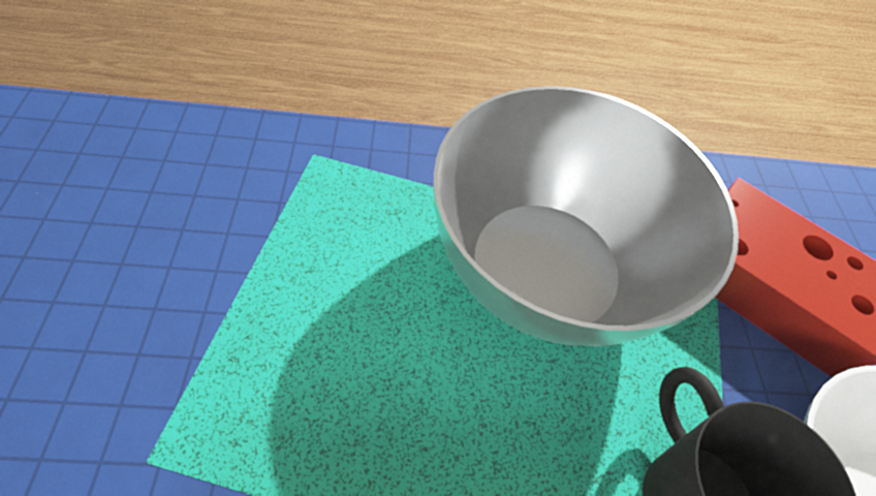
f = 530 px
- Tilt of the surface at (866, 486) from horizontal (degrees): 0 deg
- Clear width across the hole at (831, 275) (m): 0.008 m
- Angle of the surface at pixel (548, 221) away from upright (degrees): 90 deg
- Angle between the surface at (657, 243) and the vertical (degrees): 28 deg
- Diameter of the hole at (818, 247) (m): 0.024 m
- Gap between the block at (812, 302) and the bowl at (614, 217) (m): 0.017 m
